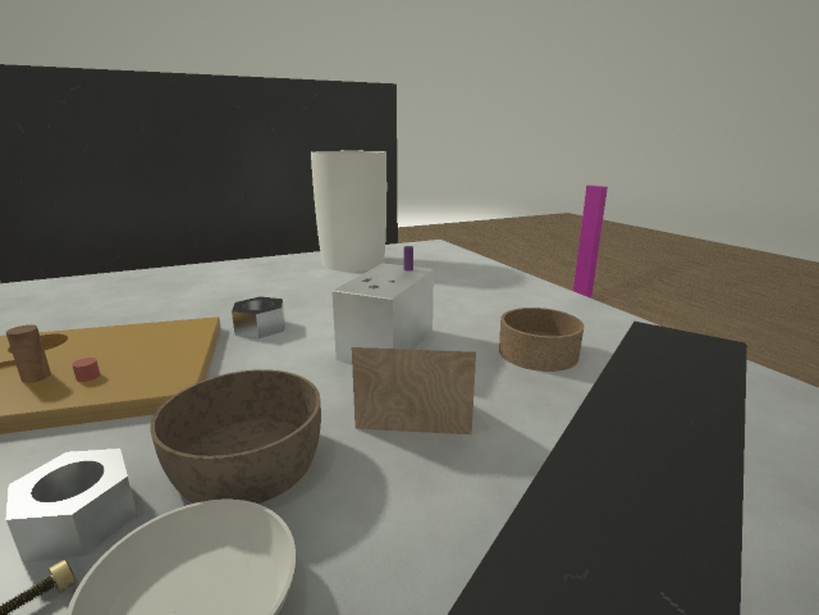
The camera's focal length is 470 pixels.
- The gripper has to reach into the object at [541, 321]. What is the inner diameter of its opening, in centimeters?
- around 5 centimeters
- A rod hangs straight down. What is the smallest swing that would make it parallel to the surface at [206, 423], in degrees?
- around 16 degrees
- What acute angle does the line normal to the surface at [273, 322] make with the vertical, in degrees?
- around 90 degrees
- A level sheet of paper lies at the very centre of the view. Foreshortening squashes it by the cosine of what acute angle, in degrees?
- around 70 degrees
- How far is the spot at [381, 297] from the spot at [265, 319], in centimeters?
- around 12 centimeters
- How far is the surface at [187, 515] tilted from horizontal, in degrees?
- around 71 degrees
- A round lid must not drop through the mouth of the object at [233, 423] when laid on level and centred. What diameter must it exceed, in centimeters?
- around 7 centimeters
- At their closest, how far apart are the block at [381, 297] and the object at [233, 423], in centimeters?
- around 7 centimeters
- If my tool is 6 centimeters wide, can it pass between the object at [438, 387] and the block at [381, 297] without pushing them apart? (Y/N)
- N
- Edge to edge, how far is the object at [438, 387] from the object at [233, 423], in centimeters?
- around 2 centimeters
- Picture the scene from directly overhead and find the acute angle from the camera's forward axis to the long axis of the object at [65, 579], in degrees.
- around 39 degrees
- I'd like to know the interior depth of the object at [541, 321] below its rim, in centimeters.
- around 2 centimeters
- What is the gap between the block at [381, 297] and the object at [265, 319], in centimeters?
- around 7 centimeters
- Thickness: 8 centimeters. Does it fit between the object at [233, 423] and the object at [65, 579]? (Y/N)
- N
